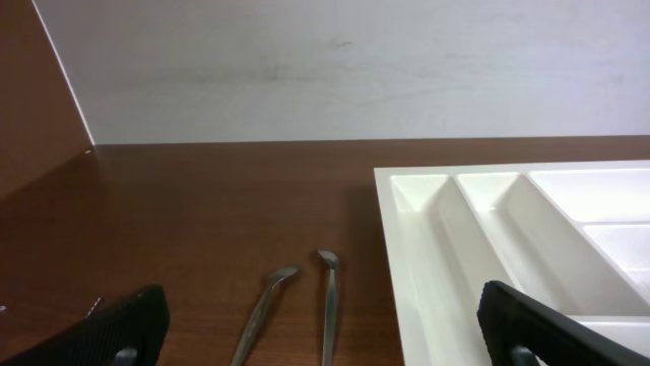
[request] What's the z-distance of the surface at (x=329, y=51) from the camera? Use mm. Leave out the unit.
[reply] 559
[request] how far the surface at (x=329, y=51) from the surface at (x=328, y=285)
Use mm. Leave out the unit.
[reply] 401
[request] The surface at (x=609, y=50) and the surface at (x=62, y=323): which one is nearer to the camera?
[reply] surface at (x=62, y=323)
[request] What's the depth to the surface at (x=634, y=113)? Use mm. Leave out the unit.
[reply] 562
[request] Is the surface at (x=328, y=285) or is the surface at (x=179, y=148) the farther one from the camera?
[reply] surface at (x=179, y=148)
